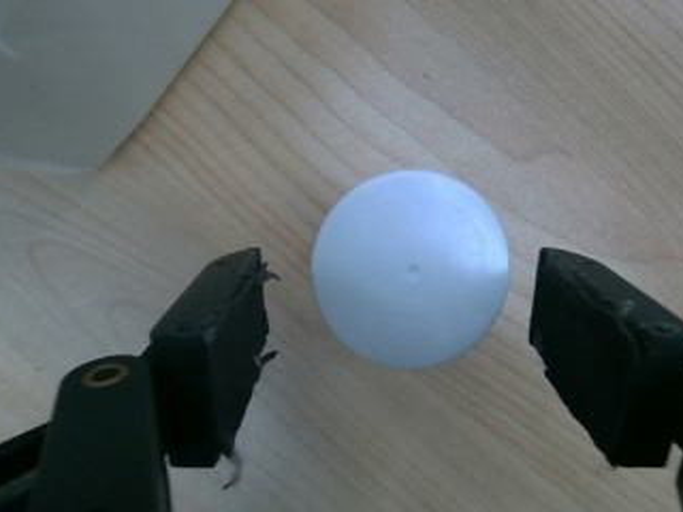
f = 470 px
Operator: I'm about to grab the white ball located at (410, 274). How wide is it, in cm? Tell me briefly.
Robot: The white ball located at (410, 274) is approximately 3.8 centimeters in width.
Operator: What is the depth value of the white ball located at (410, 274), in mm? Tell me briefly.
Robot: The camera sees the white ball located at (410, 274) at a depth of 90 millimeters.
